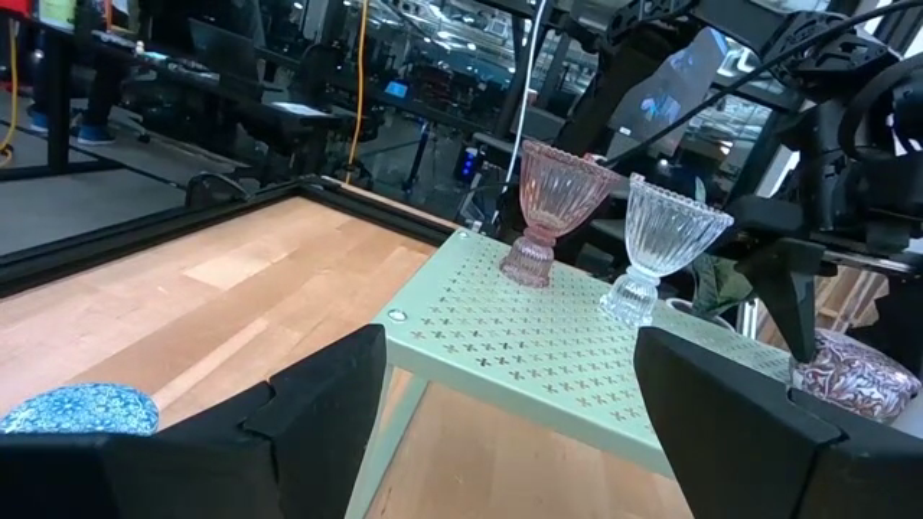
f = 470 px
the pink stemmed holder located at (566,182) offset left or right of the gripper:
2 inches to the right
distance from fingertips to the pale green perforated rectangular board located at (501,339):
5 inches
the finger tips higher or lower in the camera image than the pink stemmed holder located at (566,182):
lower
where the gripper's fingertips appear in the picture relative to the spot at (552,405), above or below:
above
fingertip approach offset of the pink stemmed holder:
8 inches
